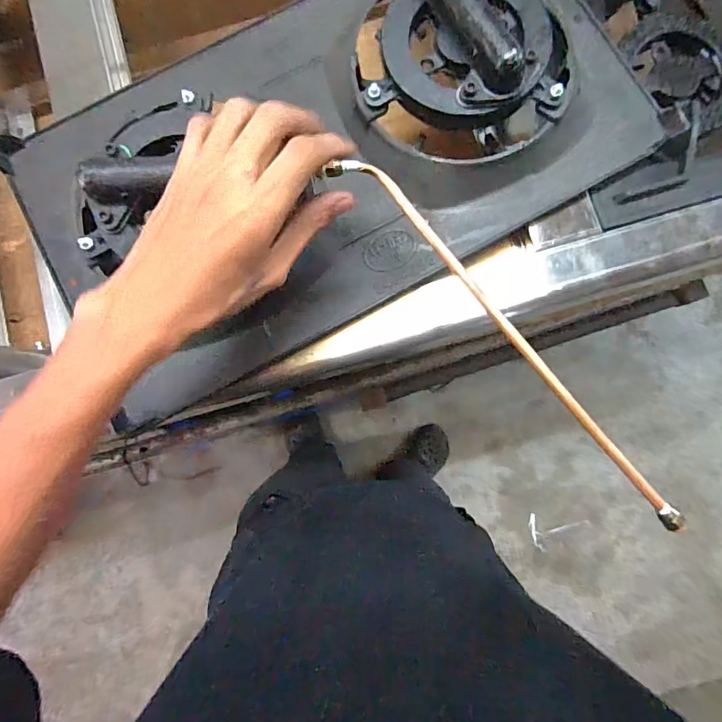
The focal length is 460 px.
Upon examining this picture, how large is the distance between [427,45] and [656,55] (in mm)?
274

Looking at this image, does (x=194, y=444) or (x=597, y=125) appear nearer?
(x=597, y=125)

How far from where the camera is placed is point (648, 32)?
440 millimetres

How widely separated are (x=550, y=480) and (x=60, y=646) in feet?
5.45

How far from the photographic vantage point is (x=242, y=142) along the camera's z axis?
0.24 meters

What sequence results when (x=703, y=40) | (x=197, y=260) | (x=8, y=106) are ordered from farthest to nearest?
1. (x=8, y=106)
2. (x=703, y=40)
3. (x=197, y=260)

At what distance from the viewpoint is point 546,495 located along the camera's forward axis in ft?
4.58

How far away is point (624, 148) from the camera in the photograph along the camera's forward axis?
0.39m

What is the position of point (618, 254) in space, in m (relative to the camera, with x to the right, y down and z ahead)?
(0.228, -0.095, 0.399)

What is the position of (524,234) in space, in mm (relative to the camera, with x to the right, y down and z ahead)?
(151, -117, 413)

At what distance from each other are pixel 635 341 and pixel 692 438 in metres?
0.32

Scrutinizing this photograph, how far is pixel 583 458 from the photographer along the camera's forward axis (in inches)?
53.37

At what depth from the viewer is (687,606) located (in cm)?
135.8

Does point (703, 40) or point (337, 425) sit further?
point (337, 425)

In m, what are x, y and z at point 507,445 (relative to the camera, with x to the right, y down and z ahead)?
(0.442, 0.247, 1.404)

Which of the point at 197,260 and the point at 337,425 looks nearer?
the point at 197,260

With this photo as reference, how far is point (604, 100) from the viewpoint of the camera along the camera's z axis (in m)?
0.39

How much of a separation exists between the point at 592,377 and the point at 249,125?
1438 millimetres

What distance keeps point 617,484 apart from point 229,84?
139.7 centimetres

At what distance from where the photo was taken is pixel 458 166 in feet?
1.24

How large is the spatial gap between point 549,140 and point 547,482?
3.985ft

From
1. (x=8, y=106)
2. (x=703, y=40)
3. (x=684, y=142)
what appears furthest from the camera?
(x=8, y=106)

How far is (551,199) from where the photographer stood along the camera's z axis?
0.39 m
